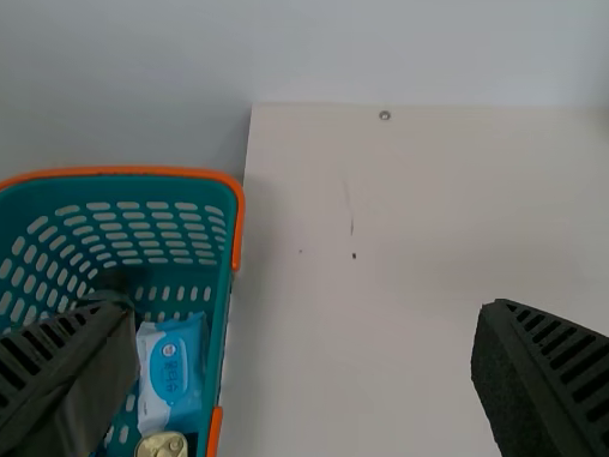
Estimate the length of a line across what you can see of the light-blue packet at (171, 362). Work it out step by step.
Actual span ≈ 13.0 cm
Edges: (171, 321), (173, 430)
Apparent span = sqrt((173 - 171)^2 + (430 - 321)^2) = 109 px
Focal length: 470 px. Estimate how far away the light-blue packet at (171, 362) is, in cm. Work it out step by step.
Distance from the camera = focal length * actual span / apparent span = 470 * 13.0 / 109 = 56.1 cm
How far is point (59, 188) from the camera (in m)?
0.501
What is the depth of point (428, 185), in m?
0.544
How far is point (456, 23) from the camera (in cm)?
50.6
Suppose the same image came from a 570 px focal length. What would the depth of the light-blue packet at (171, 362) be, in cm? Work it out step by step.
Distance from the camera = focal length * actual span / apparent span = 570 * 13.0 / 109 = 68.0 cm
